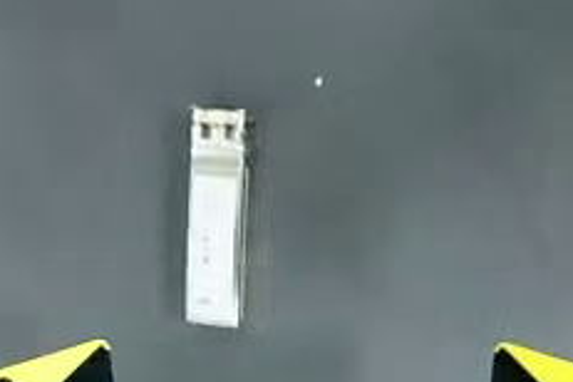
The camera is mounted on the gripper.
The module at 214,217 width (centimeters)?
Around 1.5 cm

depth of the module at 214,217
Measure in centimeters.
Around 12.9 cm

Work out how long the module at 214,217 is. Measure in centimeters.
Around 5.6 cm

